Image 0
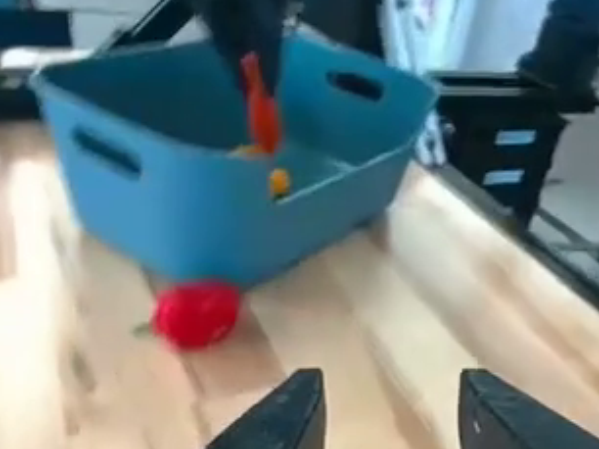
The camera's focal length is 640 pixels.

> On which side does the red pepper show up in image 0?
left
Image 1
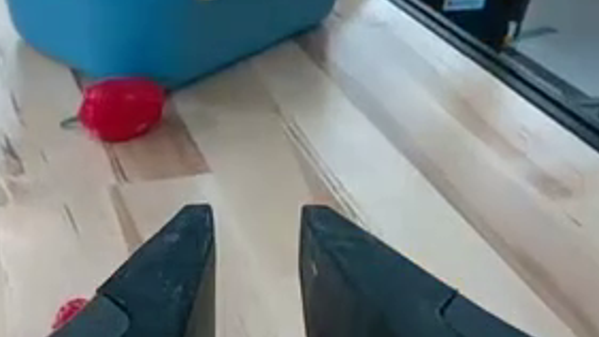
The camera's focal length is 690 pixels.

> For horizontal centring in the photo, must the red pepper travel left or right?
right
